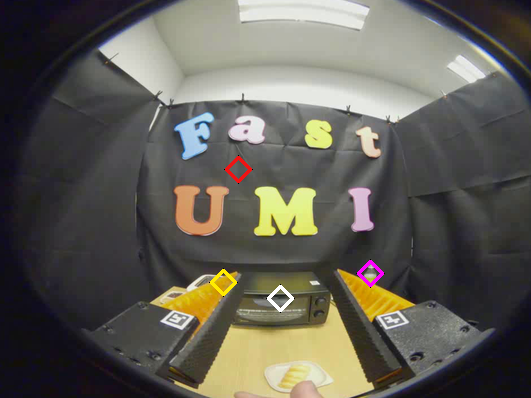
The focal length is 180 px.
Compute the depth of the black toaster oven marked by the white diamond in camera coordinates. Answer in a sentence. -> Judging by eye, the black toaster oven marked by the white diamond is 47.9 cm from the camera.
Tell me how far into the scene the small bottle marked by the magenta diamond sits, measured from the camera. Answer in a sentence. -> Relative to the camera, the small bottle marked by the magenta diamond sits at a depth of 64.5 cm.
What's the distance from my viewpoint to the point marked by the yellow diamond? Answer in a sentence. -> Seen from the camera, the point marked by the yellow diamond lies at a depth of 12.7 cm.
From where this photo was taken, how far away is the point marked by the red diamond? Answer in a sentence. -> Relative to the camera, the point marked by the red diamond sits at a depth of 106.4 cm.
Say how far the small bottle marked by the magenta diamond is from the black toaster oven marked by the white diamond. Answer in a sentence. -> distance from the small bottle marked by the magenta diamond to the black toaster oven marked by the white diamond is roughly 44.4 cm
